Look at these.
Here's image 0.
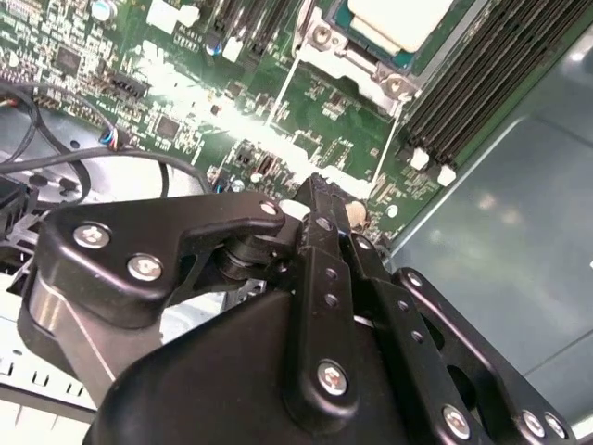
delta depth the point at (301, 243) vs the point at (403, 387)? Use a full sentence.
The point at (301, 243) is farther from the camera than the point at (403, 387) by 0.04 m.
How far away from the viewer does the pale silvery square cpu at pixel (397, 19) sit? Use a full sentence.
Seen from the camera, the pale silvery square cpu at pixel (397, 19) lies at a depth of 0.17 m.
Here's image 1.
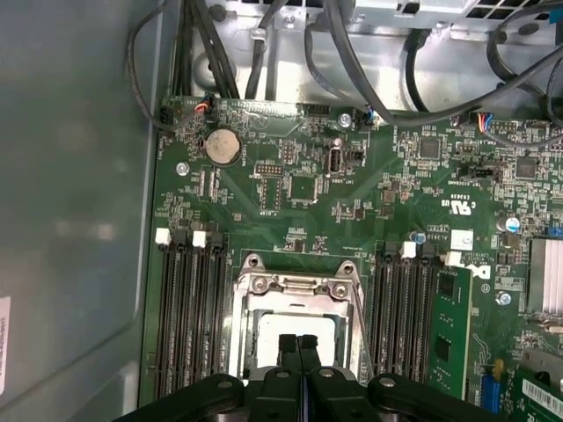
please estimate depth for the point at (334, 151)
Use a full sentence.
The image puts the point at (334, 151) at a depth of 0.20 m.
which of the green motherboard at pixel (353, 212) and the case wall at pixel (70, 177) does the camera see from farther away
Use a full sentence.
Comparing the green motherboard at pixel (353, 212) with the case wall at pixel (70, 177), the object at greater depth is the green motherboard.
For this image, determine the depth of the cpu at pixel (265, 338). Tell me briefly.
The cpu at pixel (265, 338) sits 0.20 m from the camera.
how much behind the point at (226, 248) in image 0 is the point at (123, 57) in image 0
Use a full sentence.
The front-to-back separation from the point at (226, 248) in image 0 back to the point at (123, 57) in image 0 is 0.08 m.
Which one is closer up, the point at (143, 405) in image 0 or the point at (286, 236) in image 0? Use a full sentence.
Of the point at (286, 236) in image 0 and the point at (143, 405) in image 0, the one nearer the lens is the point at (143, 405) in image 0.
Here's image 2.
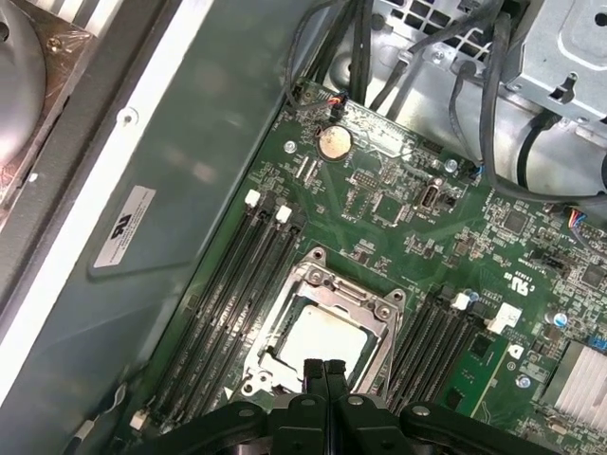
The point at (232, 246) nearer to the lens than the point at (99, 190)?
nope
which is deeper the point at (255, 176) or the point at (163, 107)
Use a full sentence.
Checking the point at (255, 176) against the point at (163, 107), the farther from the camera turns out to be the point at (255, 176).
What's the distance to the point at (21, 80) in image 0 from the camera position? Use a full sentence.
Judging by eye, the point at (21, 80) in image 0 is 0.20 m from the camera.
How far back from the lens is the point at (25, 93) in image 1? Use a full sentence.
Looking through the camera, the point at (25, 93) in image 1 is about 0.10 m away.
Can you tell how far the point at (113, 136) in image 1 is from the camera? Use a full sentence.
The point at (113, 136) in image 1 appears at a camera distance of 0.16 m.
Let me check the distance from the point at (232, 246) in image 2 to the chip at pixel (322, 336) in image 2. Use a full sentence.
Measured in 3D, the distance from the point at (232, 246) in image 2 to the chip at pixel (322, 336) in image 2 is 0.08 m.
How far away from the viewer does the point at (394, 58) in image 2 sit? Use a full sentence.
The z-distance from the camera to the point at (394, 58) in image 2 is 0.25 m.
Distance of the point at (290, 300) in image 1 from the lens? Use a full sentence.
The range from the camera to the point at (290, 300) in image 1 is 0.20 m.
